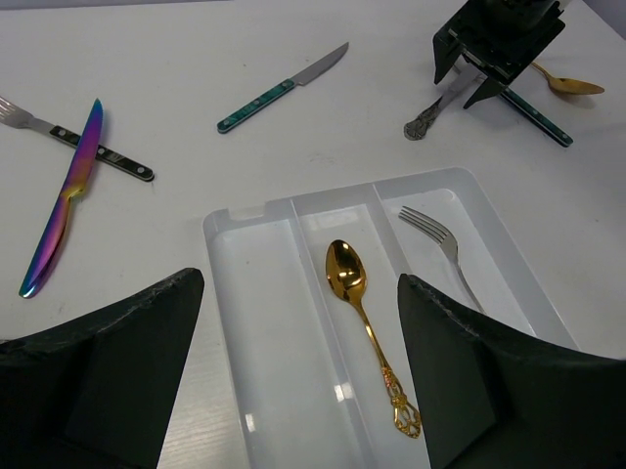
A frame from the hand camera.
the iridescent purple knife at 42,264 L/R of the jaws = left
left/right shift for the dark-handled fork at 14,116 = left 11.9 inches
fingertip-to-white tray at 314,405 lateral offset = right 0.3 inches
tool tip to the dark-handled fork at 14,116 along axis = 10.2 inches
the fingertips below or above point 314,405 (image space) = above
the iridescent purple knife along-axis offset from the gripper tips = 3.9 inches
